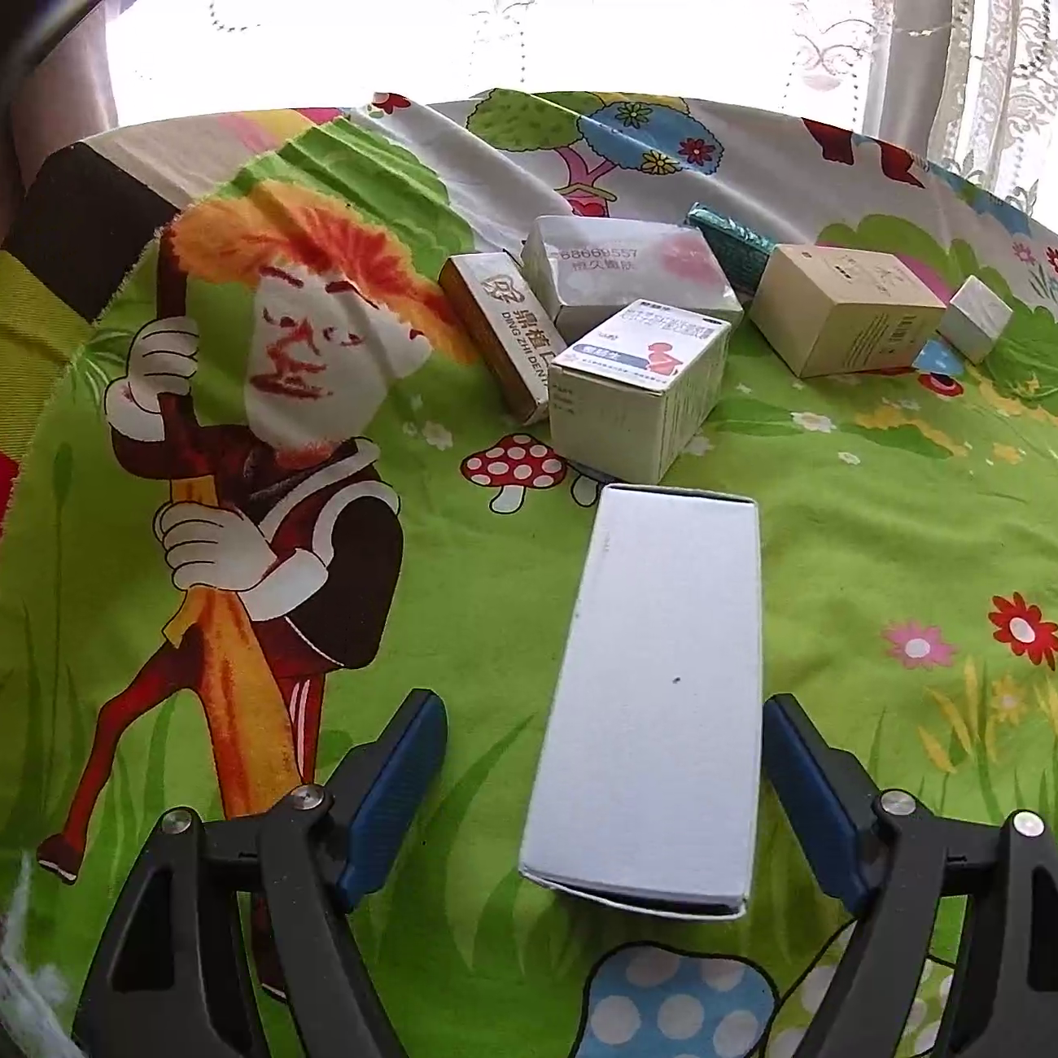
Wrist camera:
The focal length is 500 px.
Operator: Let's figure out how wide the plain white carton @ <642, 813> is. Roughly is fine.
Robot: 3 cm
Operator: checking depth order, the cartoon-print cloth or the pinched plastic-wrapped white box @ <588, 266> nearer the camera?
Robot: The cartoon-print cloth
Operator: How far away from the viewer does the plain white carton @ <642, 813> sit? Roughly is fine.
Robot: 7 cm
